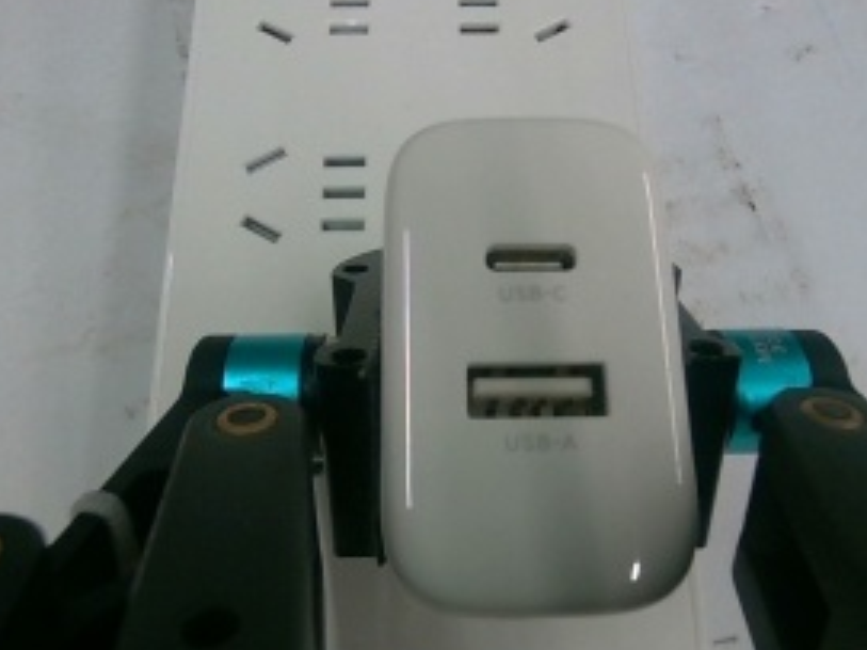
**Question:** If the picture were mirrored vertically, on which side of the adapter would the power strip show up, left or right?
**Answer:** left

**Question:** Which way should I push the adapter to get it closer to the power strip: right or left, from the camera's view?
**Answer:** left

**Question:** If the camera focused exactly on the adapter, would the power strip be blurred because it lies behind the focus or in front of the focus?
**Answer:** behind the focus

